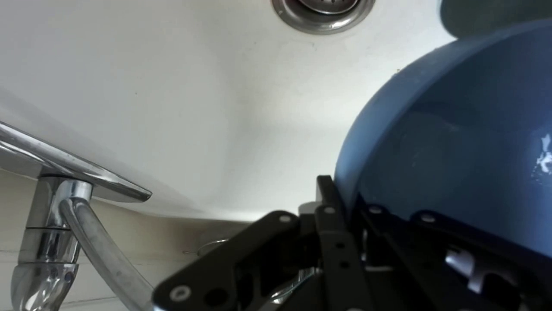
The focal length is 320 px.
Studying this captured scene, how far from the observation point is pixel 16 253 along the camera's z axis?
15.22 inches

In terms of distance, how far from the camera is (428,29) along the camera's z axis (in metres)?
0.381

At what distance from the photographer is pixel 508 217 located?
0.192m

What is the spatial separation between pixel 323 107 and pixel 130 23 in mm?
326

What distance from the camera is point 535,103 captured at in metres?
0.166

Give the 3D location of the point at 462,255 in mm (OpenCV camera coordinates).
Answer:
(63, 33, 108)

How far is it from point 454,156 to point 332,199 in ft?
0.323

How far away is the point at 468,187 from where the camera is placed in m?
0.192

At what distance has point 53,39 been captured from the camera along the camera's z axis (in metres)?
0.232

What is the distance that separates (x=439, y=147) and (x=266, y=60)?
333 mm

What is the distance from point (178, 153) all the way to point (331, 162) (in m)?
0.269

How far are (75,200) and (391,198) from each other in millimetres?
285

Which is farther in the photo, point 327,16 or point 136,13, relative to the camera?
point 327,16

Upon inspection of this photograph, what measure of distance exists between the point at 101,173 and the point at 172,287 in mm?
287

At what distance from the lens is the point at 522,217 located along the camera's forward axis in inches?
7.53

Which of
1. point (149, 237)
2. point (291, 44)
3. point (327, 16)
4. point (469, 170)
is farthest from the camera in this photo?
point (149, 237)

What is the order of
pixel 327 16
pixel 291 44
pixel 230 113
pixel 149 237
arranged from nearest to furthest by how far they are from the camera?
pixel 327 16 → pixel 291 44 → pixel 230 113 → pixel 149 237

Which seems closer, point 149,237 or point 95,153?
point 95,153

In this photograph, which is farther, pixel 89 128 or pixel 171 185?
pixel 171 185

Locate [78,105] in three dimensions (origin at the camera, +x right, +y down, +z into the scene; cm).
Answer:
(-17.1, -4.5, 27.0)

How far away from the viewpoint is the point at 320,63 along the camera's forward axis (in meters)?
0.463

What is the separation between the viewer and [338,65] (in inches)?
18.16

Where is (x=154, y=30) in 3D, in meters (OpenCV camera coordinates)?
(-0.133, -0.136, 0.338)
